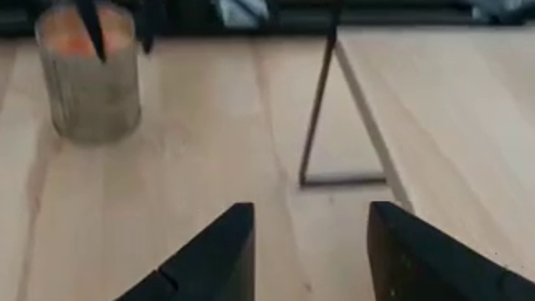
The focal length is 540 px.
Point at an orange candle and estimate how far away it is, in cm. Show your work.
Pixel: (95, 78)
Endpoints: (46, 80), (137, 63)
Span in pixels = √((137 − 46)² + (80 − 63)²) = 93 px
Physical span ≈ 7.1 cm
Depth = focal length × physical span / span in pixels = 540 × 7.1 / 93 = 41.2 cm
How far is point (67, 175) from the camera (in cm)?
42.6
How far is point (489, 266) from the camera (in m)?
0.07
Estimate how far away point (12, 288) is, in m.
0.35
